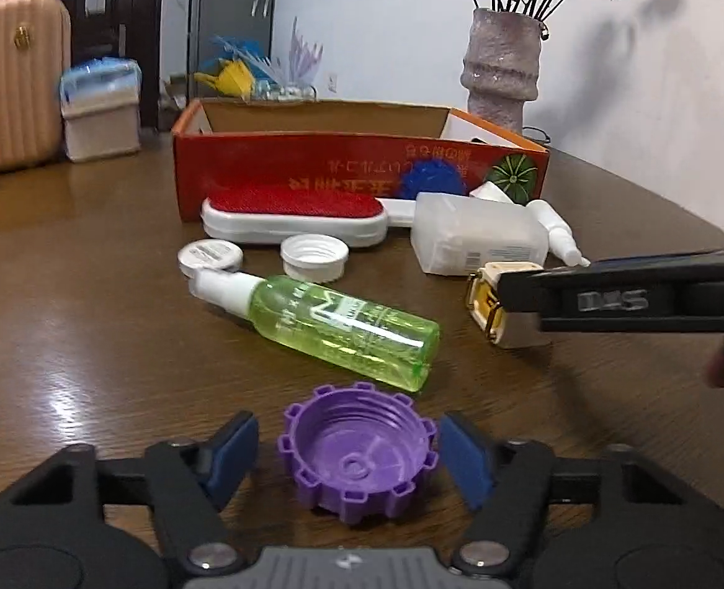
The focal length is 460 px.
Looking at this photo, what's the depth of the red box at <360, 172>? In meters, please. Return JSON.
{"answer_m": 0.354}
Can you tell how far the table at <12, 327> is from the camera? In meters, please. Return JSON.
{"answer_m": 0.203}
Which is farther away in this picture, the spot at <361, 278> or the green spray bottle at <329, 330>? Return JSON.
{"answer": "spot at <361, 278>"}
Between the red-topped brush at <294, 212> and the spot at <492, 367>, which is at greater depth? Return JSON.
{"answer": "red-topped brush at <294, 212>"}
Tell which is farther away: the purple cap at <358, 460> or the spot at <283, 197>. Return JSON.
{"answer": "spot at <283, 197>"}
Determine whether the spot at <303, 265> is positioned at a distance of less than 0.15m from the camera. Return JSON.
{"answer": false}
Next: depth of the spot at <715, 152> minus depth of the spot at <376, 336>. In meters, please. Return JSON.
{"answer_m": 0.342}
